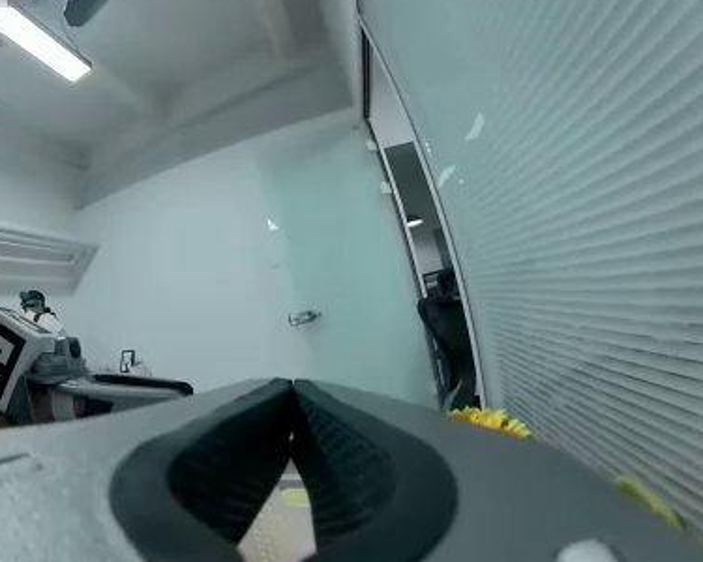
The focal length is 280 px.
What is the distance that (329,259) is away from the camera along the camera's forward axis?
209.2cm

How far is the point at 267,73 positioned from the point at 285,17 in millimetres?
571

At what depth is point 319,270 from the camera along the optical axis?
2.10m

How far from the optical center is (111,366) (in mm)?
2206

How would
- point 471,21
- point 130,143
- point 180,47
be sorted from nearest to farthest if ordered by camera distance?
point 471,21
point 180,47
point 130,143

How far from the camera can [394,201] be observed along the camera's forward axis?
6.768 ft

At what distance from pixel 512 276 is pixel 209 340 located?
2.19 m

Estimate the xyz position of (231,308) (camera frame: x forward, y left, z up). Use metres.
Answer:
(2.136, 0.949, -0.237)

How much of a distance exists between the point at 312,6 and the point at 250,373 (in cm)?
333.8

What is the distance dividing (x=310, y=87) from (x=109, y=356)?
3334 millimetres

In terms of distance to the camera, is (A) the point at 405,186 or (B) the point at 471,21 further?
(A) the point at 405,186

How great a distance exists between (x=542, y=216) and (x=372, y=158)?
5.753ft

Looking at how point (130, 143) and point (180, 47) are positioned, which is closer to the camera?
point (180, 47)

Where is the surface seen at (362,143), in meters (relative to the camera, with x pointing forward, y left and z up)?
(2.085, -0.118, 1.078)

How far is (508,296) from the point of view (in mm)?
777

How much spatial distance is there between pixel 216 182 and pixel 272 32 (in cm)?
153.0

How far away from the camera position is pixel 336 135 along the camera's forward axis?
6.883 feet

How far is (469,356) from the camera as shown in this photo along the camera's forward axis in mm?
1488

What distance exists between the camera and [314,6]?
189.8cm

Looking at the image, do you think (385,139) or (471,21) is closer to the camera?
(471,21)

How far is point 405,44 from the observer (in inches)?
32.06

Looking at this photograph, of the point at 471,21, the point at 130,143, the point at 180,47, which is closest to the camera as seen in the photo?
the point at 471,21

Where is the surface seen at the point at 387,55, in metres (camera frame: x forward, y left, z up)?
(1.018, -0.198, 0.969)
